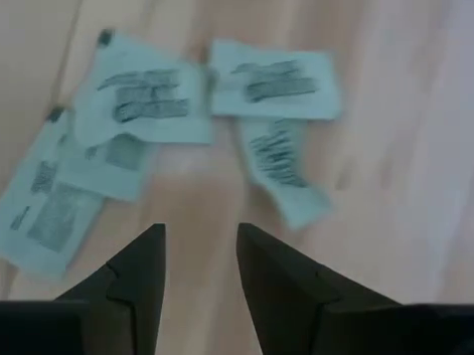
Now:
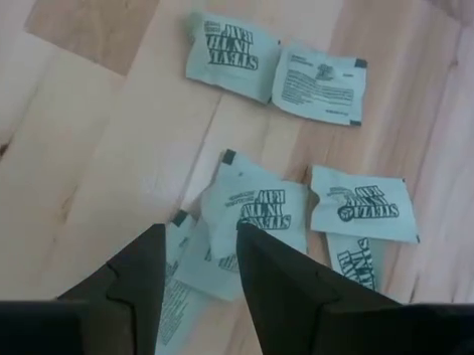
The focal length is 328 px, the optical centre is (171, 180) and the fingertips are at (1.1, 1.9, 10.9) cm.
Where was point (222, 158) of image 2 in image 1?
[99, 38]
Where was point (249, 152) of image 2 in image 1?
[132, 28]
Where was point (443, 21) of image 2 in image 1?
out of view
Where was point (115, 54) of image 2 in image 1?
out of view
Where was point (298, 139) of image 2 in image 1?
[195, 11]
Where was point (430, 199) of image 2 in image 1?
[357, 69]
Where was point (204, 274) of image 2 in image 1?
[92, 173]
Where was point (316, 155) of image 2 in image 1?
[218, 28]
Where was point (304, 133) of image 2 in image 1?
[202, 4]
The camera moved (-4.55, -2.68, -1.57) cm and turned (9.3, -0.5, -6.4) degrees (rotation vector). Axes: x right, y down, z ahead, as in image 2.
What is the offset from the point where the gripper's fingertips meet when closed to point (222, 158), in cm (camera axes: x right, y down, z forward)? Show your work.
Same point in image 1: (99, 38)
Lens distortion: small
Without the rotation = (99, 38) rotated by (-9.3, 0.5, 6.4) degrees = (118, 91)
Shift in x = 118 - 222 = -104 px
Pixels from centre = 118 - 171 = -53 px
Depth = (focal length * move right - pixels from centre * move ahead) / shift = (328 * (-4.55) - (-53) * (-1.57)) / (-104) = (-1492.4 - 83.21) / (-104) = -1575.61 / (-104) = 15.2 cm
Right of the camera = (x - centre x) * depth / focal length = (222 - 171) * 15.2 / 328 = 2.4 cm
Down from the camera = (y - centre y) * depth / focal length = (158 - 180) * 15.2 / 328 = -1.0 cm
From the fingertips = (right, down, depth) - fingertips = (2.4, -1.0, 15.2) - (1.1, 1.9, 10.9) = (1.3, -2.9, 4.3) cm
Between the fingers? no
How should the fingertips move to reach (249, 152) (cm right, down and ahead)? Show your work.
Same point in image 1: (132, 28)
Lens distortion: small
Without the rotation = (132, 28) rotated by (-9.3, 0.5, 6.4) degrees = (150, 86)
Shift in x = 150 - 249 = -99 px
Pixels from centre = 150 - 171 = -21 px
Depth = (focal length * move right - pixels from centre * move ahead) / shift = (328 * (-4.55) - (-21) * (-1.57)) / (-99) = (-1492.4 - 32.97) / (-99) = -1525.37 / (-99) = 15.4 cm
Right of the camera = (x - centre x) * depth / focal length = (249 - 171) * 15.4 / 328 = 3.7 cm
Down from the camera = (y - centre y) * depth / focal length = (152 - 180) * 15.4 / 328 = -1.3 cm
From the fingertips = (right, down, depth) - fingertips = (3.7, -1.3, 15.4) - (1.1, 1.9, 10.9) = (2.6, -3.2, 4.5) cm
Between the fingers? no
